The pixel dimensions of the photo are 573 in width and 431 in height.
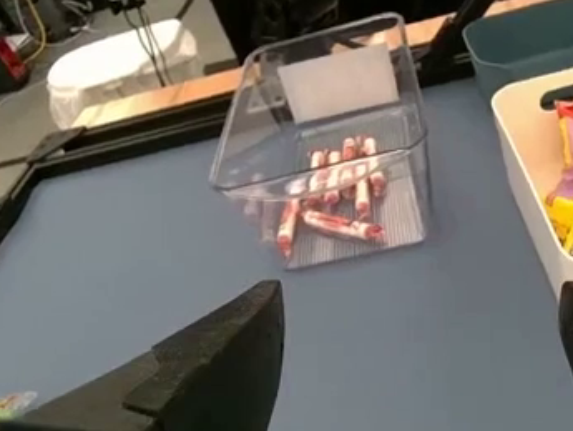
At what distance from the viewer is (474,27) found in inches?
20.36

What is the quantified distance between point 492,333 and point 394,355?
0.216 ft

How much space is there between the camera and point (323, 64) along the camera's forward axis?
0.545 metres

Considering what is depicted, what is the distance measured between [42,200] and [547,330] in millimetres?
586

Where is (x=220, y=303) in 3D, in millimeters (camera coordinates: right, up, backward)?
(-51, -71, -447)

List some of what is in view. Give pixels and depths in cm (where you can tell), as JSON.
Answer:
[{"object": "teal bin", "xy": [553, 24], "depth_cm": 50.8}, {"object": "clear tray", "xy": [404, 75]}]

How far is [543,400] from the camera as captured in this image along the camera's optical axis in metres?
0.288

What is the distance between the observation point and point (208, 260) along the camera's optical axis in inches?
19.39

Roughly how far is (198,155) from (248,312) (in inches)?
22.30

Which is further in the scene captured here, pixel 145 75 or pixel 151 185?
pixel 145 75

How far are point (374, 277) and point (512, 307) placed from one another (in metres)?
0.107

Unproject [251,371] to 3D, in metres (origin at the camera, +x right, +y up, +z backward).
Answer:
(-0.005, -0.025, -0.088)

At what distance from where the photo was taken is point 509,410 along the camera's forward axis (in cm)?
29.3

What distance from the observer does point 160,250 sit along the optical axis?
0.531 metres

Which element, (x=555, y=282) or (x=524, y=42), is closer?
(x=555, y=282)

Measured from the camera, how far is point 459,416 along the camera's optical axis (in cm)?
30.1

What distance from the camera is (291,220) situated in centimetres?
40.8

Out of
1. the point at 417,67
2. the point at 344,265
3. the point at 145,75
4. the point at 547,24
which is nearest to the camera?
the point at 344,265
